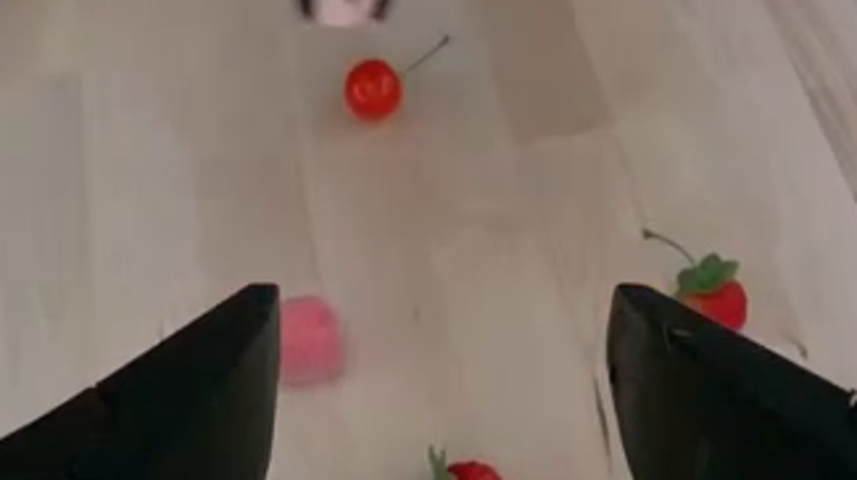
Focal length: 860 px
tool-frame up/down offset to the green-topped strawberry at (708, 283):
10 centimeters down.
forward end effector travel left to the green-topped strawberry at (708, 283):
21 centimeters.
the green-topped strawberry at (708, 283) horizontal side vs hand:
Right.
